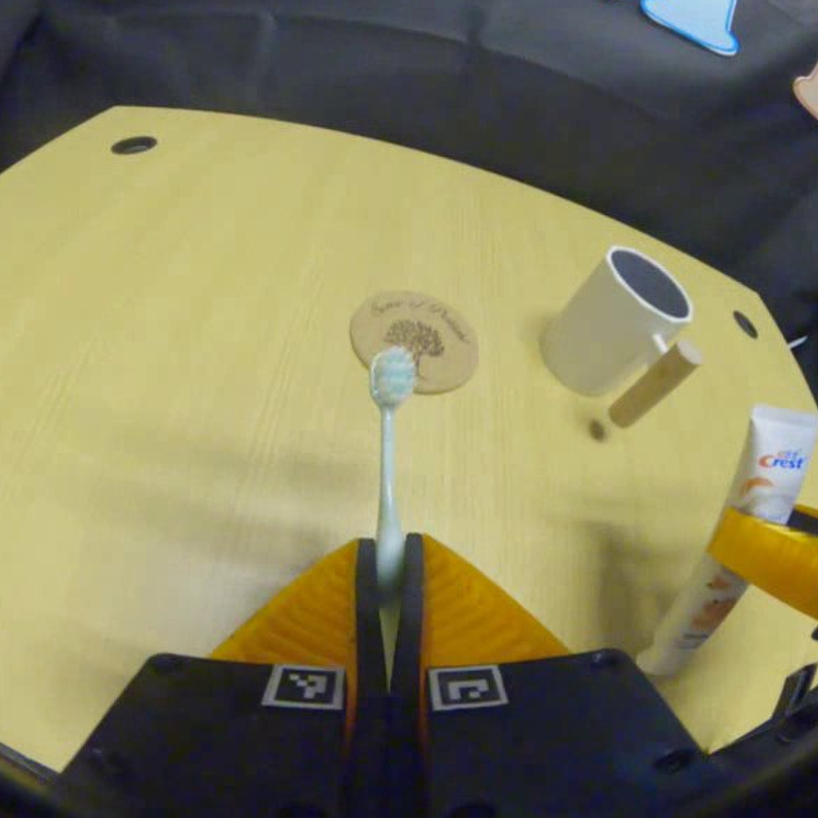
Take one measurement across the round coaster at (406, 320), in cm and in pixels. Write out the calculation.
Actual span ≈ 10.6 cm
Opposite edges: (357, 310), (474, 369)
Span in pixels = sqrt((474 - 357)^2 + (369 - 310)^2) = 131 px
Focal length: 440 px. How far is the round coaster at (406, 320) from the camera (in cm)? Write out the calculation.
Depth = focal length * actual span / span in pixels = 440 * 10.6 / 131 = 35.6 cm
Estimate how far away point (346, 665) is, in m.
0.072
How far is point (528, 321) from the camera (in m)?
0.399
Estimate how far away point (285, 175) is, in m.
0.468
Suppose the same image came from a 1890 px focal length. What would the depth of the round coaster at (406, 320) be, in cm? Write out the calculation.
Depth = focal length * actual span / span in pixels = 1890 * 10.6 / 131 = 152.9 cm
